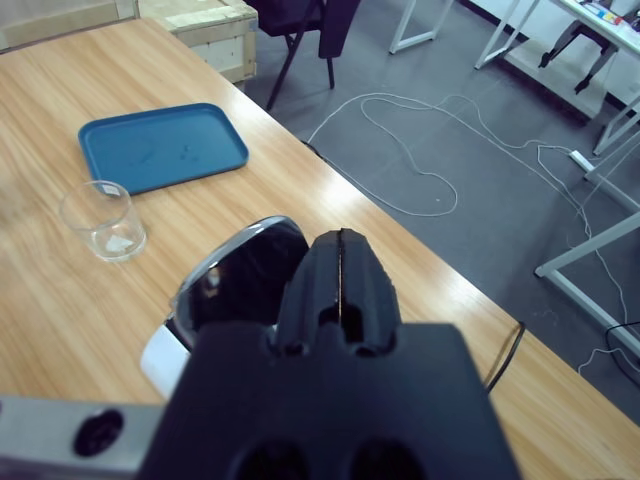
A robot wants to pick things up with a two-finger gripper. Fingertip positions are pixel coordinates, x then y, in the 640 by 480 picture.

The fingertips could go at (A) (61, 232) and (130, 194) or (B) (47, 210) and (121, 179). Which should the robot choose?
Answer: A

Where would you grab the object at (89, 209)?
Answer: [[61, 234], [139, 202]]

